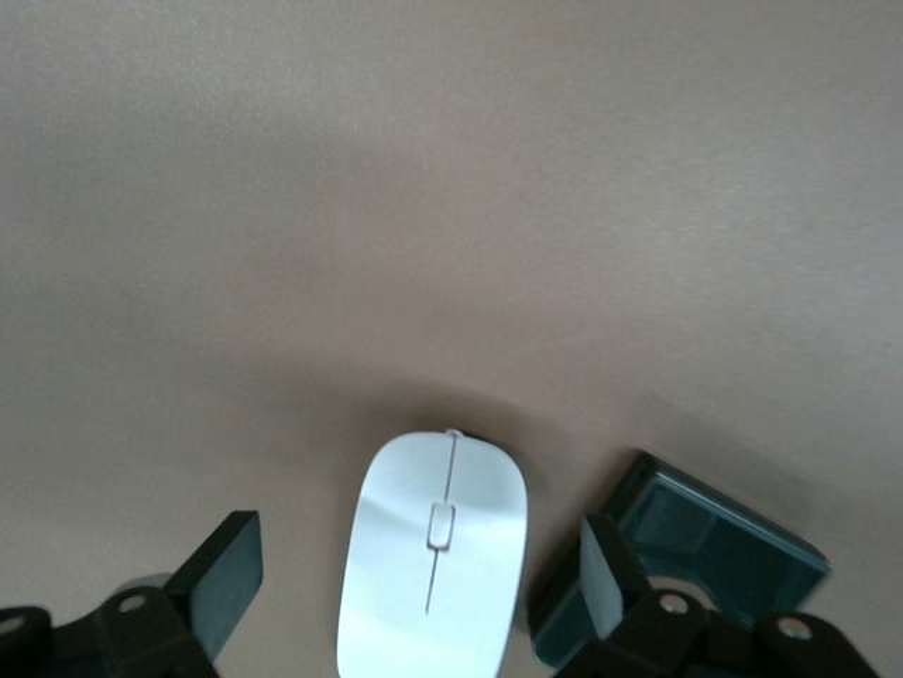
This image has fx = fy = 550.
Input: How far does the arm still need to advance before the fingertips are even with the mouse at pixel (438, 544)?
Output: About 0.6 cm, forward only.
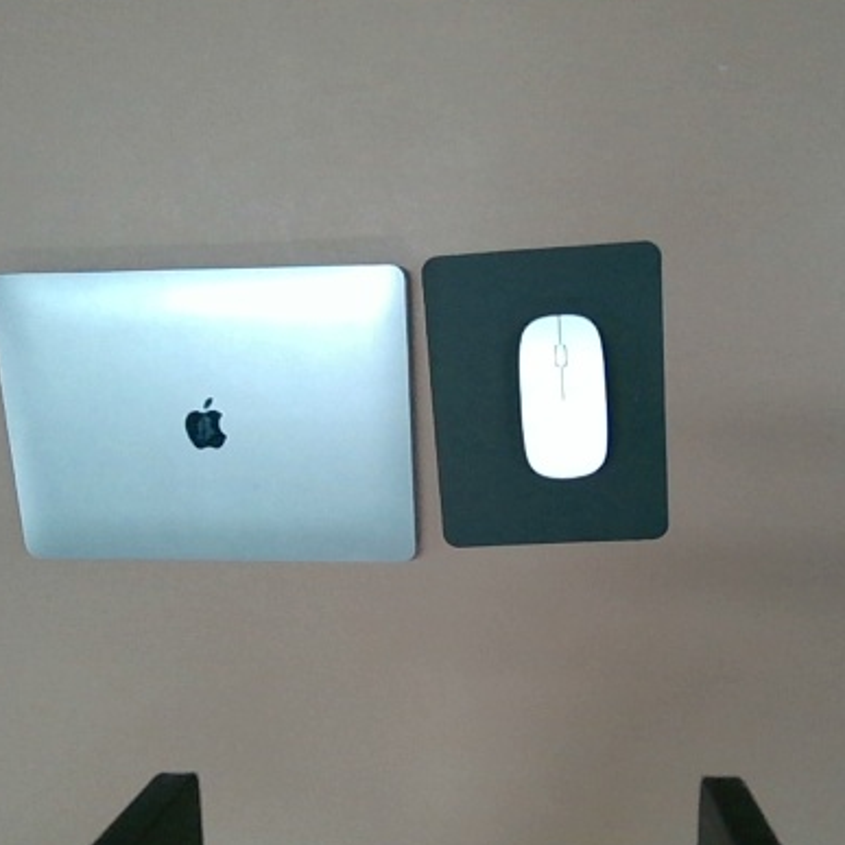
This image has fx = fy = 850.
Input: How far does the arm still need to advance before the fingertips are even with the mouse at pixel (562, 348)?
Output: About 42.2 cm, forward only.
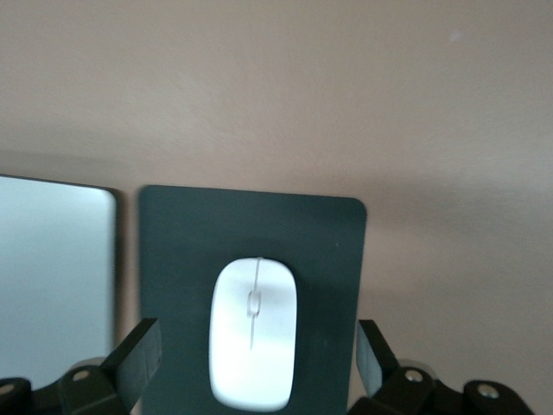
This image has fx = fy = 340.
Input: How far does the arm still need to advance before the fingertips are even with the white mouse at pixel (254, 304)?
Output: About 5.3 cm, forward only.
